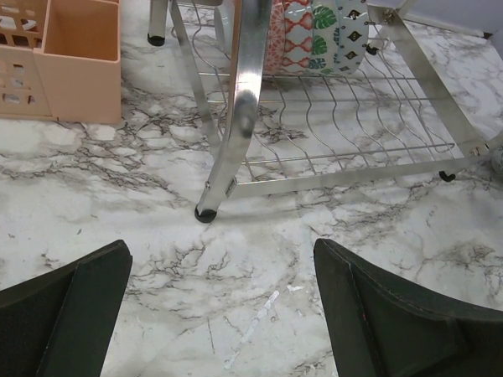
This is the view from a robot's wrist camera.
gripper advance to level with the rack leg seen at (155, 14) = 14 inches.
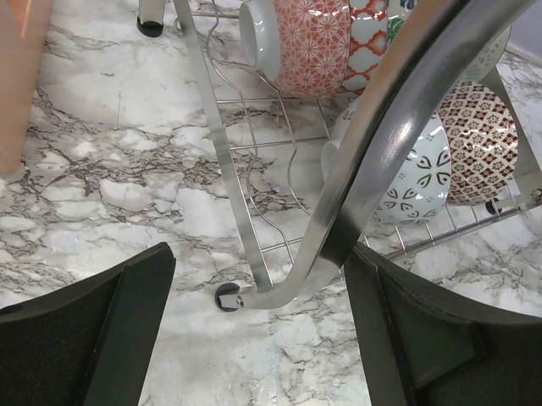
gripper advance to level with the small bowl seen at (477, 118) = 5 inches.
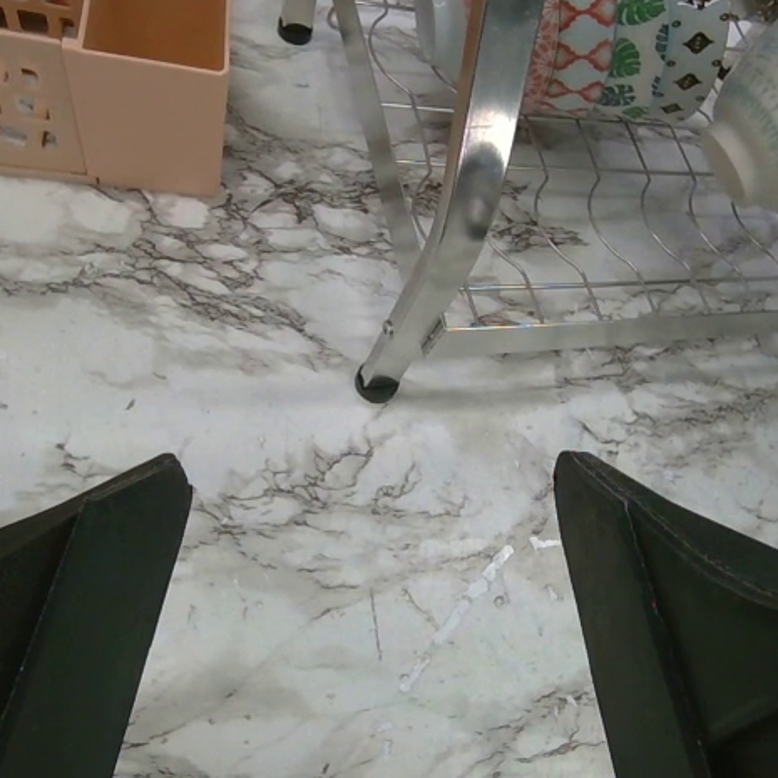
gripper advance to level with the rack leg seen at (293, 24) = 15 inches.
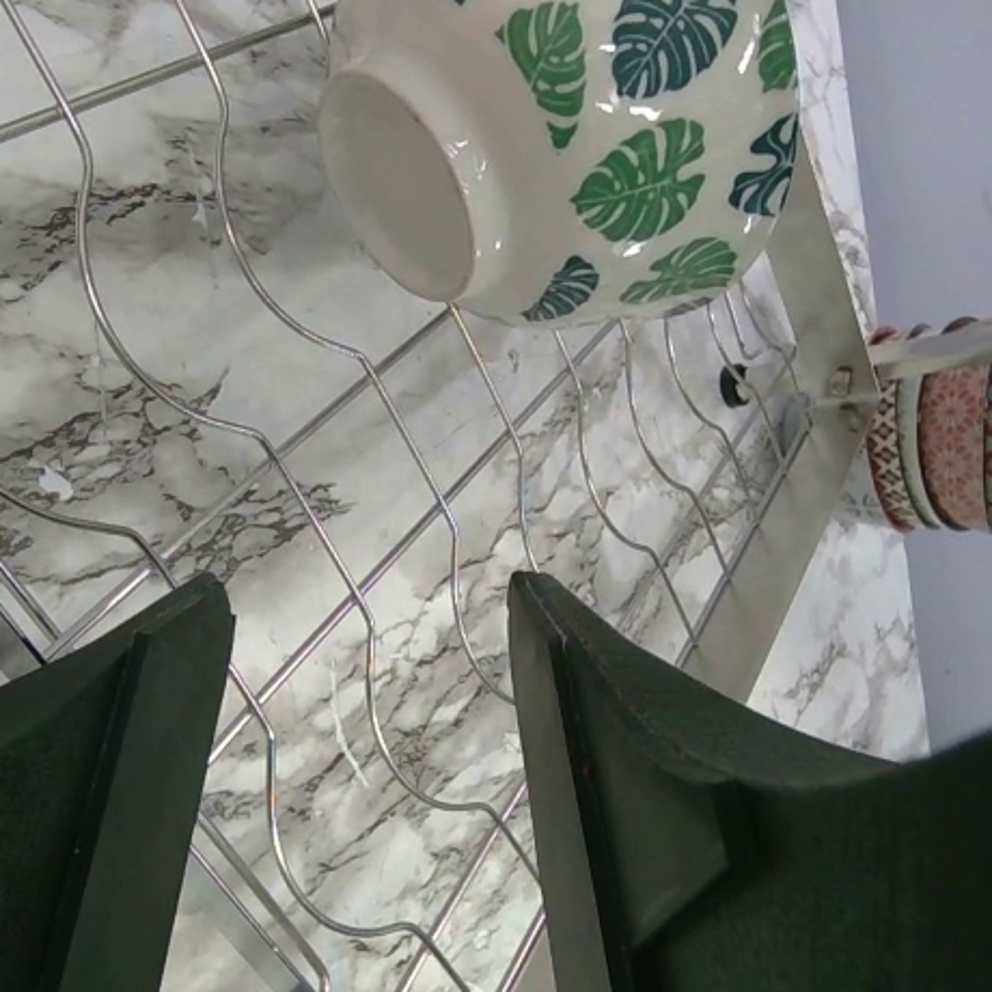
gripper advance to level with the rack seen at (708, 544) = 7 inches.
